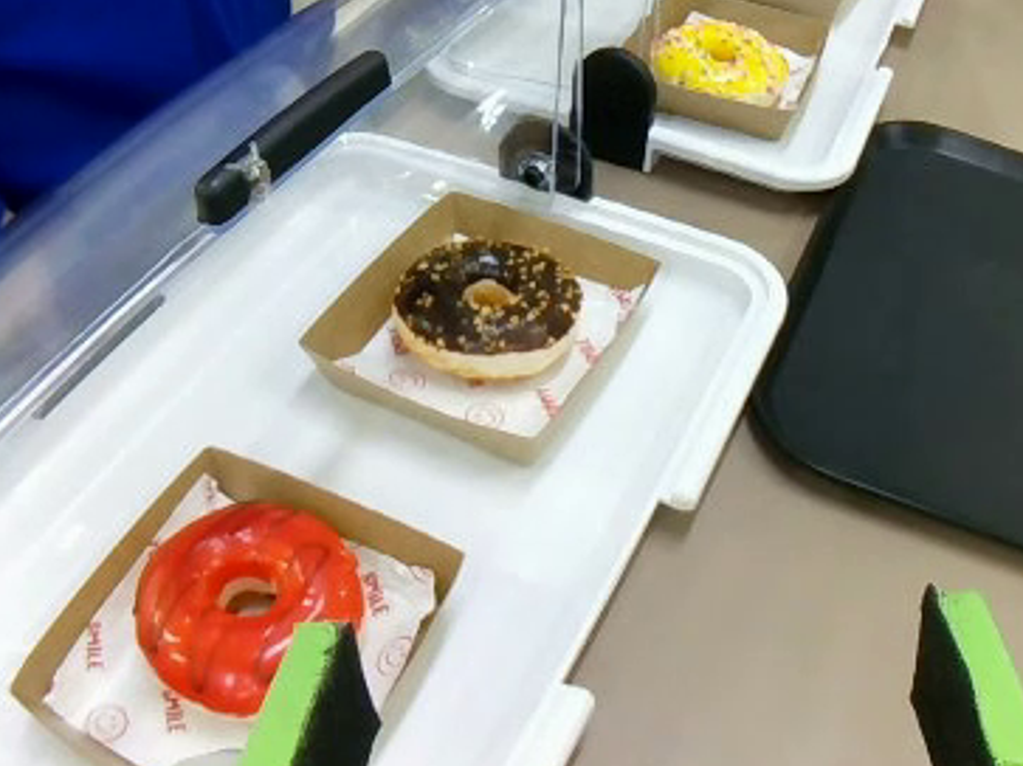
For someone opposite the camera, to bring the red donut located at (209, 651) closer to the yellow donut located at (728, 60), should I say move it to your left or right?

left

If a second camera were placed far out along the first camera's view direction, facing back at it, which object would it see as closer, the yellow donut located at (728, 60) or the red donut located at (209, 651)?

the yellow donut

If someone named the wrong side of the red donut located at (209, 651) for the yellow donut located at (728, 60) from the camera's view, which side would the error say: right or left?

left

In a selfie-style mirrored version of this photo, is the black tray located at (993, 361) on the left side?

yes

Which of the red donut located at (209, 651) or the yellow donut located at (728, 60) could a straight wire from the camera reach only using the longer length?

the yellow donut

